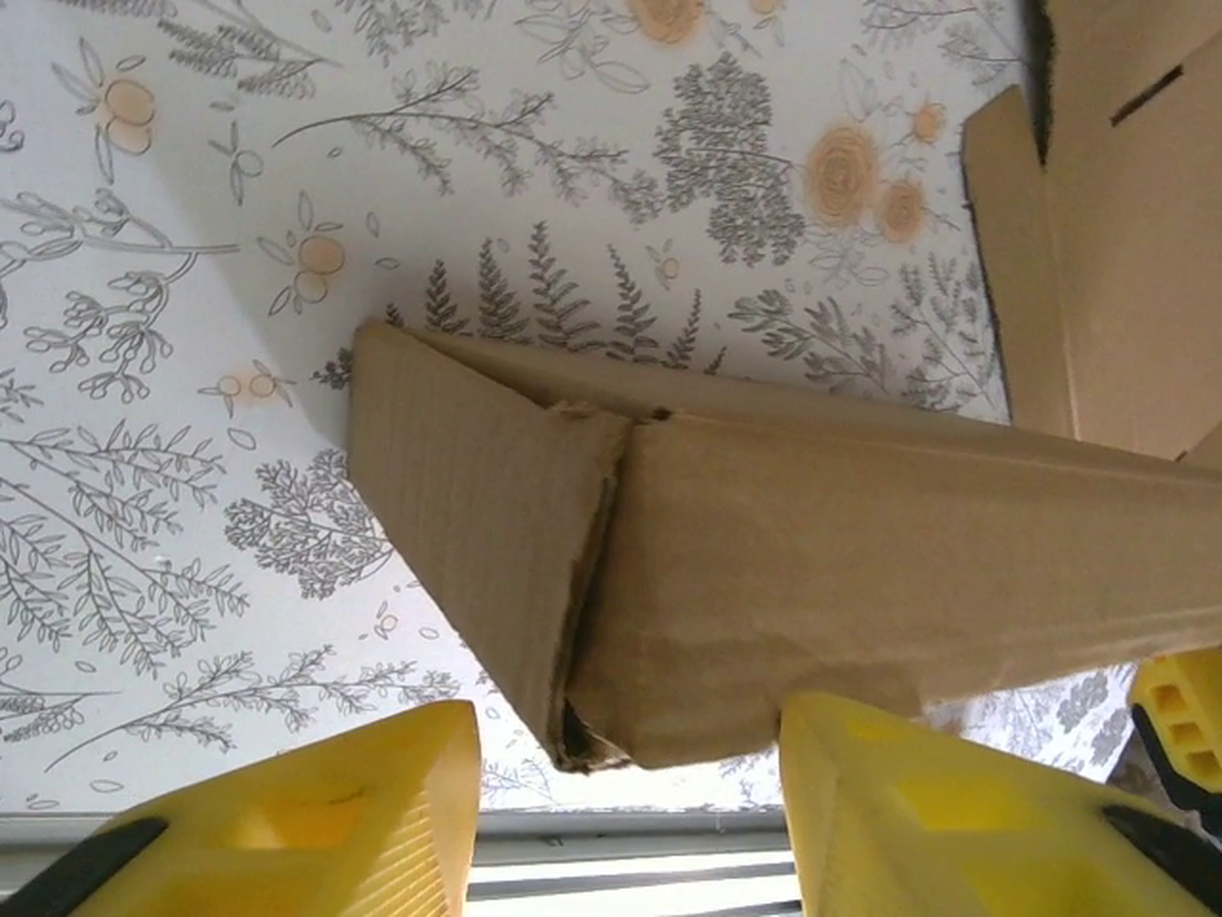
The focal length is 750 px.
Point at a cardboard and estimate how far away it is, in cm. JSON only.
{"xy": [663, 553], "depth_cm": 10.5}
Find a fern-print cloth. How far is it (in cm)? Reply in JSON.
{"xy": [715, 186], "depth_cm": 28.3}
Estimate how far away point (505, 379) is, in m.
0.15
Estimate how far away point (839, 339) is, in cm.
34.0
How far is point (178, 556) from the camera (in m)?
0.23
